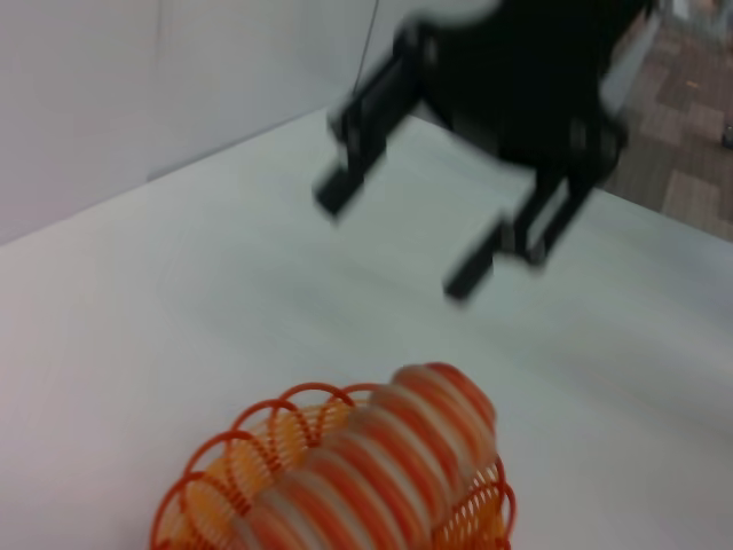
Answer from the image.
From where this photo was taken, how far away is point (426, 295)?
Its depth is about 525 millimetres.
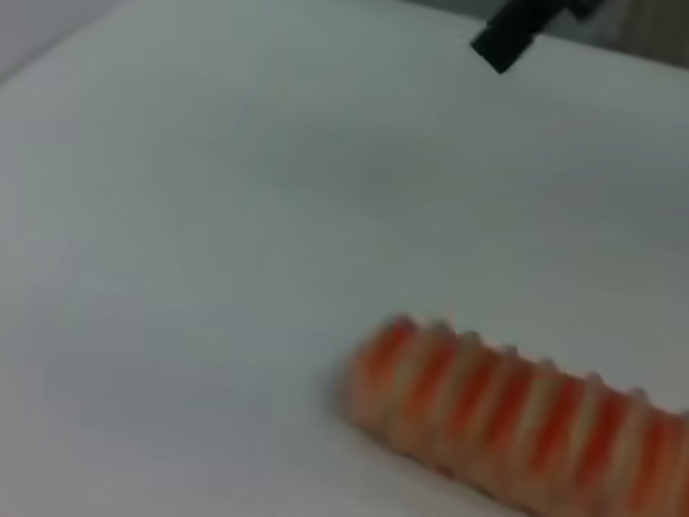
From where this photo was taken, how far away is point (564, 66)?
Its depth is about 757 millimetres.
